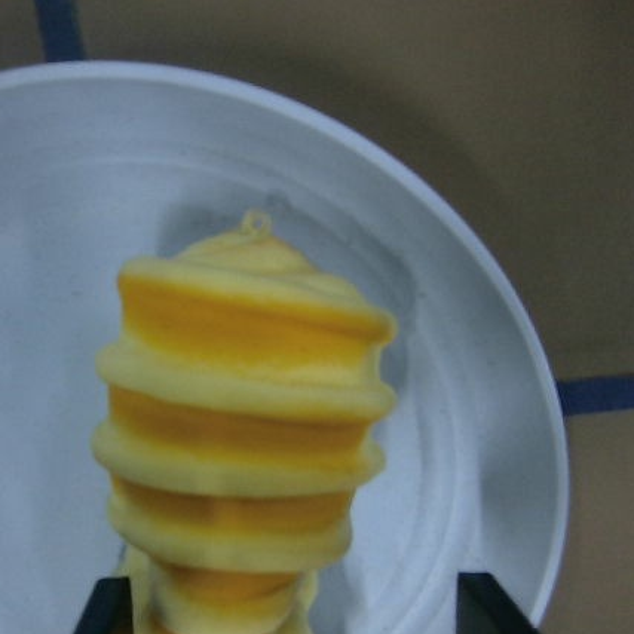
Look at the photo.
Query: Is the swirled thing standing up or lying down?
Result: It is lying down on its side.
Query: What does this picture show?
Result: A yellow and orange ridged object, shaped like a swirl with a small loop at its tip, lies on a round white plate on a brown surface with blue lines.
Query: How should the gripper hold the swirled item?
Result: Gently, by its sides, without squeezing hard.
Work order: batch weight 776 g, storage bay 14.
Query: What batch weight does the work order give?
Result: 776 g
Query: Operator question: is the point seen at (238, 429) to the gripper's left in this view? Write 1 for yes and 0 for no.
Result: 1
